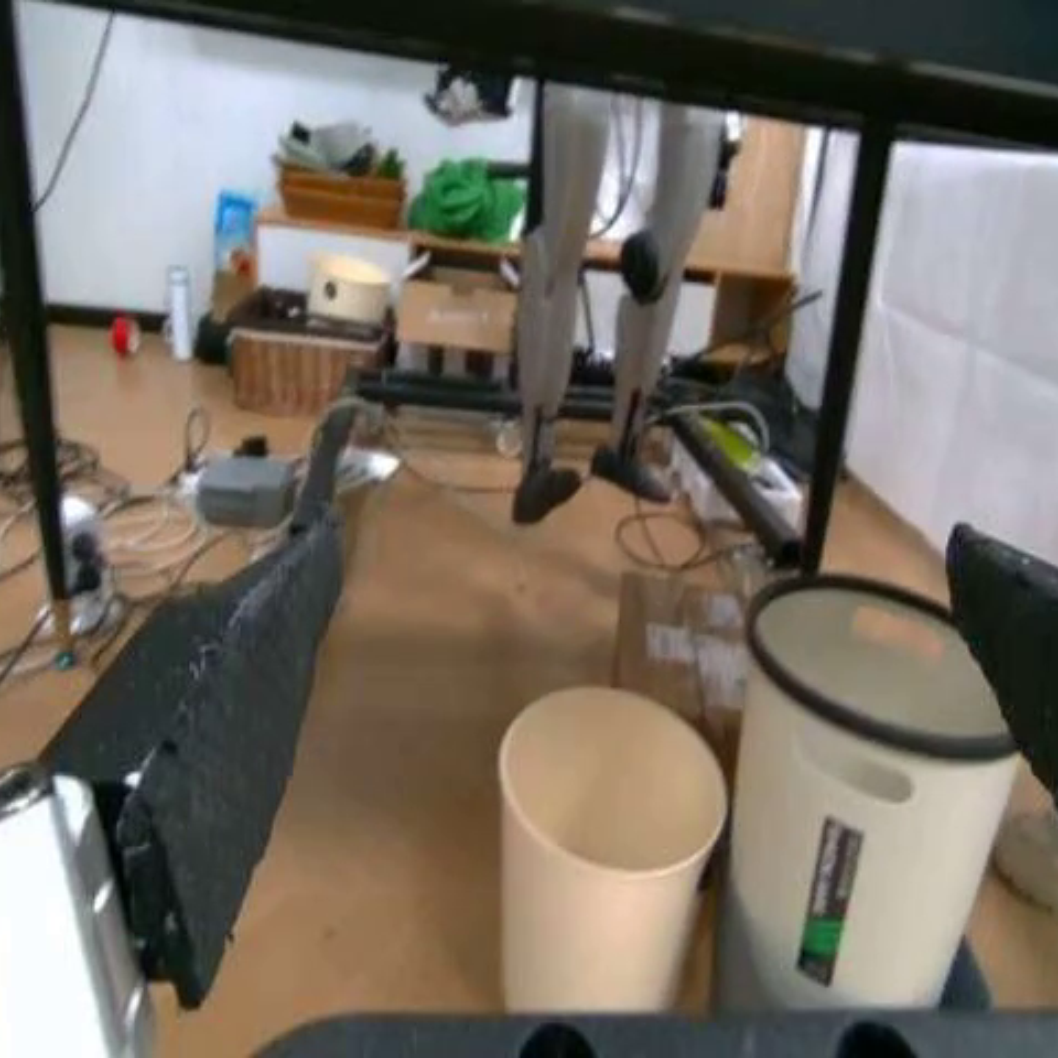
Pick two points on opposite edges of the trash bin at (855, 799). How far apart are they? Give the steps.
True size ~ 19.6 cm
Edges: (736, 788), (999, 813)
Size in pixels = sqrt((999 - 736)**2 + (813 - 788)**2) = 264 px
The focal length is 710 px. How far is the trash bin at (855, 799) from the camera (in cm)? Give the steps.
Depth = focal length * true size / size in pixels = 710 * 19.6 / 264 = 52.7 cm
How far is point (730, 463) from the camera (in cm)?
179.1
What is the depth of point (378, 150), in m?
2.32
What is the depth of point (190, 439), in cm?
187.9
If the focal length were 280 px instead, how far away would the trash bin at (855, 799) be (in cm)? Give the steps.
Depth = focal length * true size / size in pixels = 280 * 19.6 / 264 = 20.8 cm
